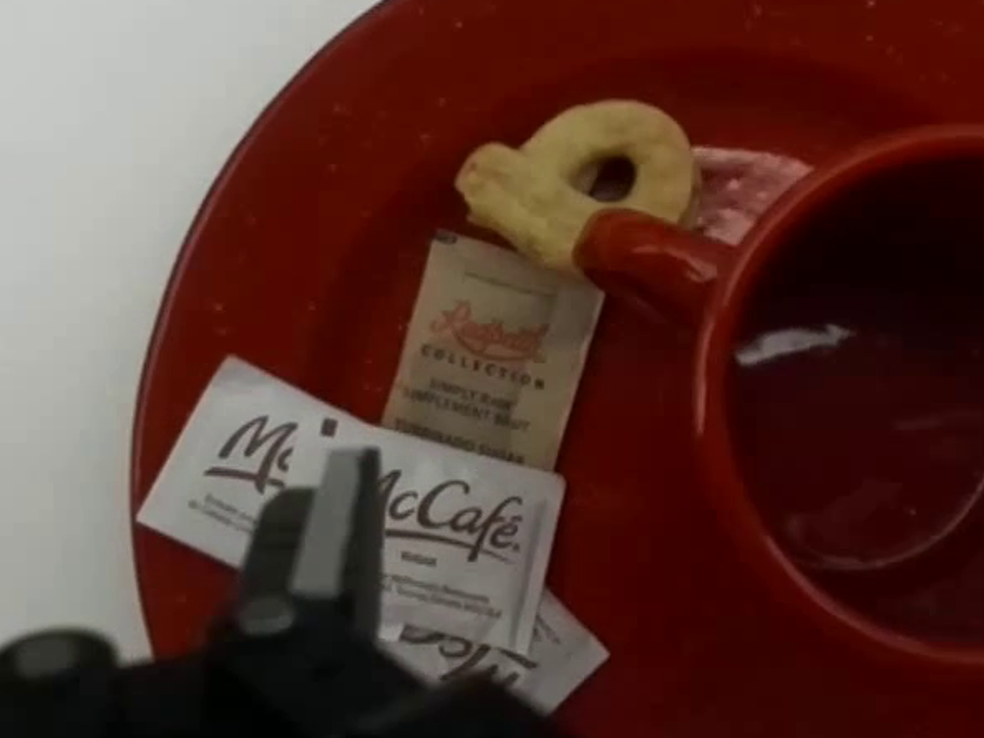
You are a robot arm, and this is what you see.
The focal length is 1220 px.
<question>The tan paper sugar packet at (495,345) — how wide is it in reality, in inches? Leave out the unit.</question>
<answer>1.6</answer>
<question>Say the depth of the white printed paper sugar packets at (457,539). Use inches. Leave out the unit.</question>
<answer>10.6</answer>
